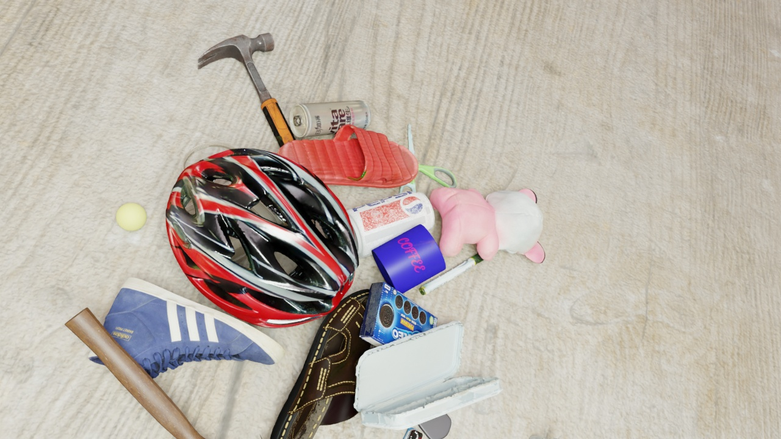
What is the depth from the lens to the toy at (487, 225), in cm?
93.4
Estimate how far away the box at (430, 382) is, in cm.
77.5
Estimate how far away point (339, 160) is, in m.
0.874
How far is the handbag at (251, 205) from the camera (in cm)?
85.8
